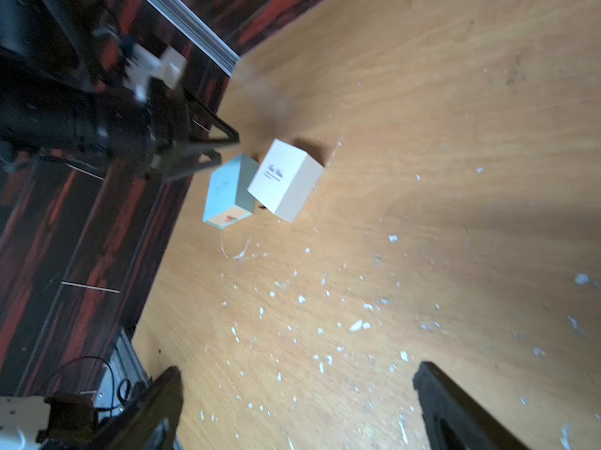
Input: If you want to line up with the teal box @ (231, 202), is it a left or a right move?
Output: left
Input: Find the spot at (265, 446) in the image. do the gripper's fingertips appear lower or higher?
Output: higher
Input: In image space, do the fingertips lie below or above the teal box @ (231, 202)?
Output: below
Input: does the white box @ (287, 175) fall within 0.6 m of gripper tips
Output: yes
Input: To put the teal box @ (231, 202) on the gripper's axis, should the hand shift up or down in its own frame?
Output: down
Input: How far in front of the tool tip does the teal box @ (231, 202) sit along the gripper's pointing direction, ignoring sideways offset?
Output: 31.2 cm
